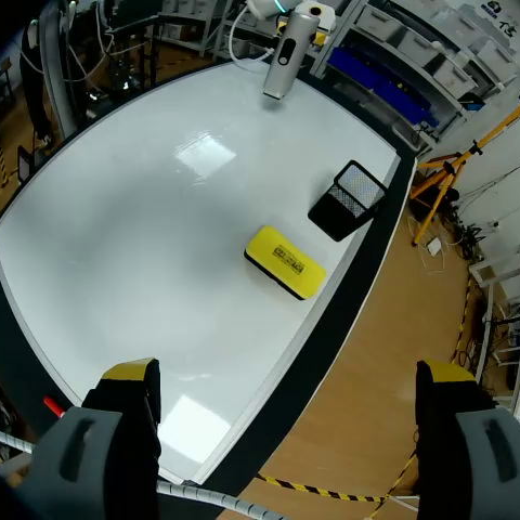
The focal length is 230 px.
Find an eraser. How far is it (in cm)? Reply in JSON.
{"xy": [285, 261], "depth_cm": 30.1}
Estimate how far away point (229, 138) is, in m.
0.371
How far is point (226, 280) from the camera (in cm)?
29.4
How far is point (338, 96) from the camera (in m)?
0.576
